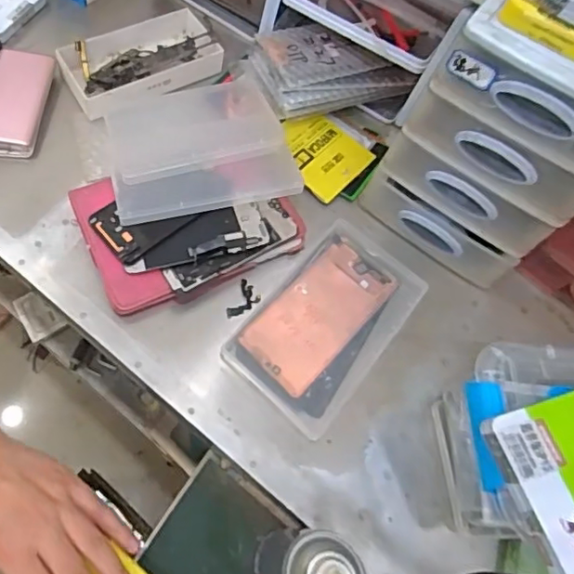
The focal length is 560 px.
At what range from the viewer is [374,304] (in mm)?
565

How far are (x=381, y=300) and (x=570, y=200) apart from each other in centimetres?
18.0

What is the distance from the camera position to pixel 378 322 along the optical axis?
0.561 metres

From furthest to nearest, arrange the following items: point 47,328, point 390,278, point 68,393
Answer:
point 68,393 > point 47,328 > point 390,278

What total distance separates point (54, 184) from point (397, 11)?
43.4 cm

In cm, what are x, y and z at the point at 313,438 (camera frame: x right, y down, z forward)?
(1.6, 11.9, 52.2)

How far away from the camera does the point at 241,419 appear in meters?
0.517

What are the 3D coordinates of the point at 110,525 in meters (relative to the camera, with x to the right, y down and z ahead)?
(-0.141, 0.177, 0.470)

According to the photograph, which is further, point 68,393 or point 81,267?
point 68,393

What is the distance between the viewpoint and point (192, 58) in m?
0.618

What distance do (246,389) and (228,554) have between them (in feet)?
0.401

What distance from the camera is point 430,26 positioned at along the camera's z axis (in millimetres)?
611

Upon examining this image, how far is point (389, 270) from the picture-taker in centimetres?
58.2

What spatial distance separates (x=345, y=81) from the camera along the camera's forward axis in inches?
24.12

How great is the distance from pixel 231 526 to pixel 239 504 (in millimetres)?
16

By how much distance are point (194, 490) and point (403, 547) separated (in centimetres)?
16.8

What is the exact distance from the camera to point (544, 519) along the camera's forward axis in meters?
0.404

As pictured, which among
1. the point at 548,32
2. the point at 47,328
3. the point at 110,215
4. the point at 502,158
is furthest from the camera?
the point at 47,328

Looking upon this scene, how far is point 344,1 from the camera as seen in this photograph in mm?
615

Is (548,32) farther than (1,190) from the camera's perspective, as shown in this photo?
No

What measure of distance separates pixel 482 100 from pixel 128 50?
1.340 ft

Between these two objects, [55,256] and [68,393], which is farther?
[68,393]

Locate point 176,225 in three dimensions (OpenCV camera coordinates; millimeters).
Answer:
(-109, -62, 537)
